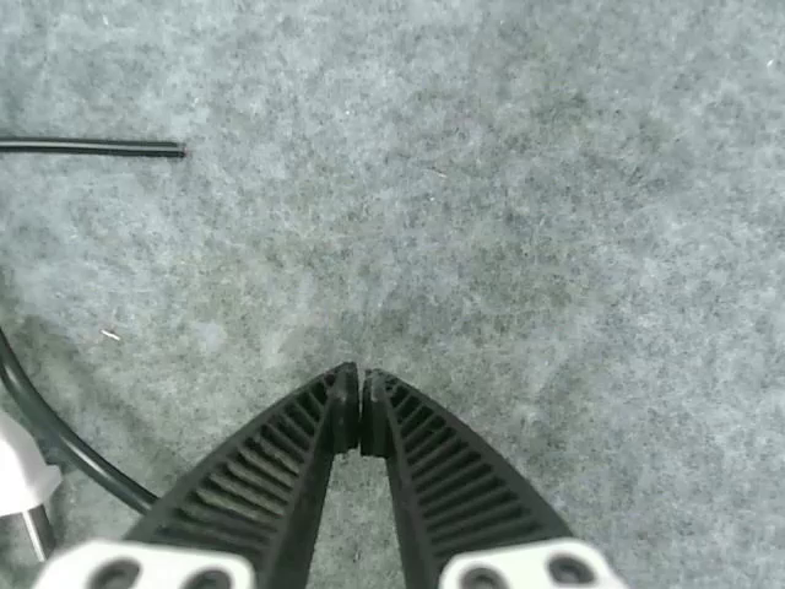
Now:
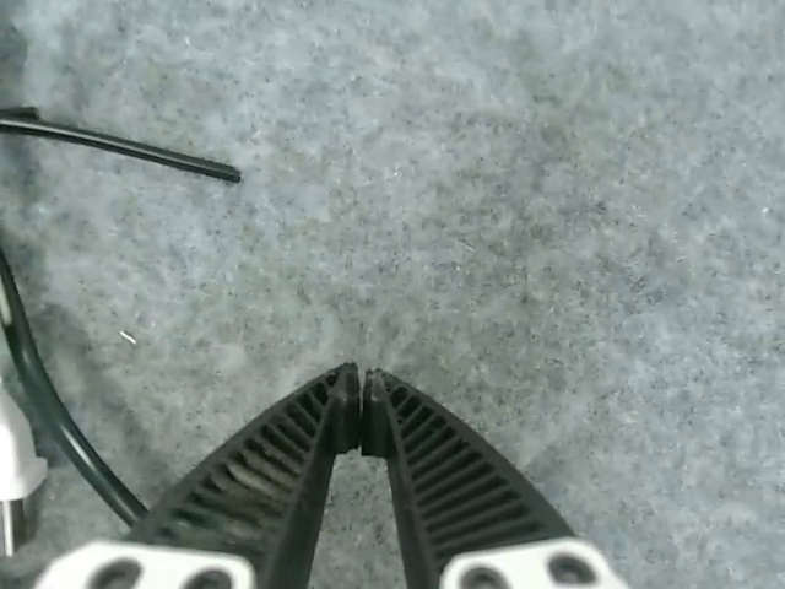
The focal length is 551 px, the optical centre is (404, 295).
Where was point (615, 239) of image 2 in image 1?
[600, 132]
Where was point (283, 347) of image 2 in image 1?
[264, 316]
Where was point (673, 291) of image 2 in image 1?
[676, 175]
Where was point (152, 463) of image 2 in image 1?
[160, 452]
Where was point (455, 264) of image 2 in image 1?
[428, 195]
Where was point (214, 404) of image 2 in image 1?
[206, 385]
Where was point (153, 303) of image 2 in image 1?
[128, 296]
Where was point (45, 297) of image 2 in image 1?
[23, 311]
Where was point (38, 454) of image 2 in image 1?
[48, 462]
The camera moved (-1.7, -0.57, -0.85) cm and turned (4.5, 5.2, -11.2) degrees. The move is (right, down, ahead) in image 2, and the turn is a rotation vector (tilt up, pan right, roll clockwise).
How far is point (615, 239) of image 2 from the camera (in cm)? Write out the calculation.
Same point in image 1: (600, 132)
Lens distortion: small
Without the rotation = (600, 132) rotated by (-4.5, -5.2, 11.2) degrees = (565, 216)
Parallax in x = 565 − 615 = -50 px
Pixels from centre = 565 − 404 = 161 px
Depth = (focal length × move right − pixels from centre × move ahead) ÷ parallax = (551 × (-1.7) − 161 × (-0.85)) ÷ (-50) = (-936.7 − (-136.85)) ÷ (-50) = -799.85 ÷ (-50) = 16.0 cm
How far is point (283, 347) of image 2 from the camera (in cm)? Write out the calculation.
Same point in image 1: (264, 316)
Lens distortion: small
Without the rotation = (264, 316) rotated by (-4.5, -5.2, 11.2) degrees = (203, 327)
Parallax in x = 203 − 283 = -80 px
Pixels from centre = 203 − 404 = -201 px
Depth = (focal length × move right − pixels from centre × move ahead) ÷ parallax = (551 × (-1.7) − (-201) × (-0.85)) ÷ (-80) = (-936.7 − 170.85) ÷ (-80) = -1107.55 ÷ (-80) = 13.8 cm
